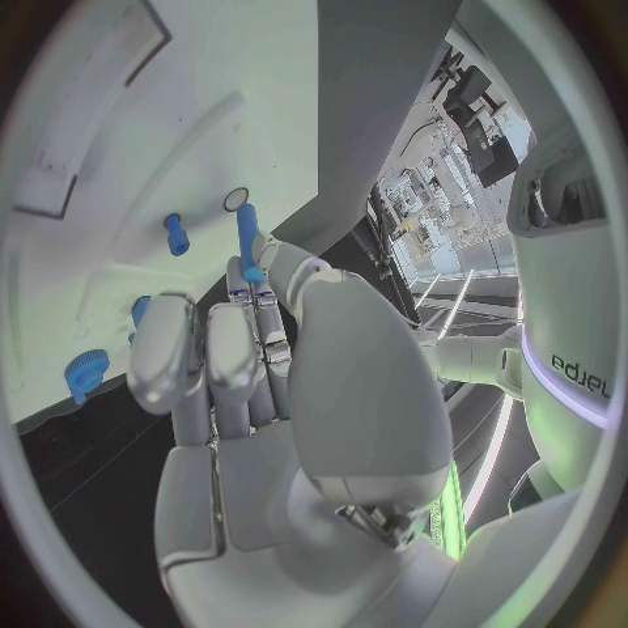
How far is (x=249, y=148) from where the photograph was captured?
9.7 centimetres

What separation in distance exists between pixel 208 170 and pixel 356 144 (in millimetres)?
175

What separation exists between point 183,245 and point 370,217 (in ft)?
2.40

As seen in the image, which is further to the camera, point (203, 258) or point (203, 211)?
point (203, 258)

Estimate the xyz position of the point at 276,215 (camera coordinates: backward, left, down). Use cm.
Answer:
(-20.4, 3.9, -9.7)

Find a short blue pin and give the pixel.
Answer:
(175,232)

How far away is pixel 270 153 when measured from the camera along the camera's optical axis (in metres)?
0.11

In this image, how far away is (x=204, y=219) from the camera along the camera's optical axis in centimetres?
11.9

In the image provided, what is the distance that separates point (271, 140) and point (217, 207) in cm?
5.8

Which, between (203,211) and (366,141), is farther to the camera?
(366,141)

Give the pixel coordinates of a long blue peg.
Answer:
(246, 240)

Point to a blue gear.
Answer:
(85,372)

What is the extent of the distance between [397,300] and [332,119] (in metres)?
0.61

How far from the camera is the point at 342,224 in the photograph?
0.47 meters

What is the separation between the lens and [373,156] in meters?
0.22

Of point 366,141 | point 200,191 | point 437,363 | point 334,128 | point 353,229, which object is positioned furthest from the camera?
point 353,229

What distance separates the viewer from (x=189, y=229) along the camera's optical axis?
114mm

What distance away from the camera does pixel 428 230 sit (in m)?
2.73

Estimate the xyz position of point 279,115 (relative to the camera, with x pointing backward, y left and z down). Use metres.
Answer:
(-0.089, 0.019, -0.106)

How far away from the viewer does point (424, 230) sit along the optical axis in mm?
2713
